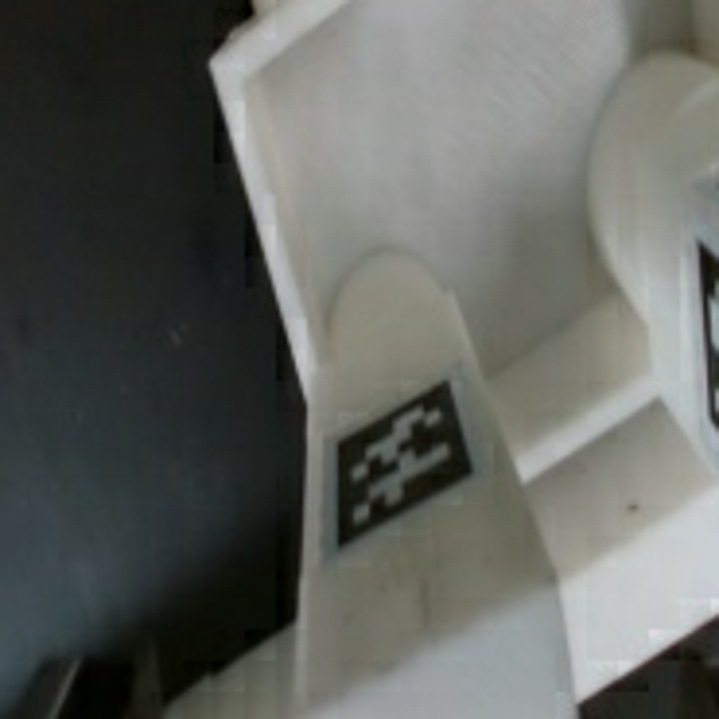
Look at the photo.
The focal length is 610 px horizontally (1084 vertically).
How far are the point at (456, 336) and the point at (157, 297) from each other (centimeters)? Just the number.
7.8
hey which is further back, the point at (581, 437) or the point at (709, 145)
point at (581, 437)
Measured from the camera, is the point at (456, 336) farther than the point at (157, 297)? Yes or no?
no
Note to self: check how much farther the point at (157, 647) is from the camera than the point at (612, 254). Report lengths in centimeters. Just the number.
3.2
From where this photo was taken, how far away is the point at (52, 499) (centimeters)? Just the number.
16.2
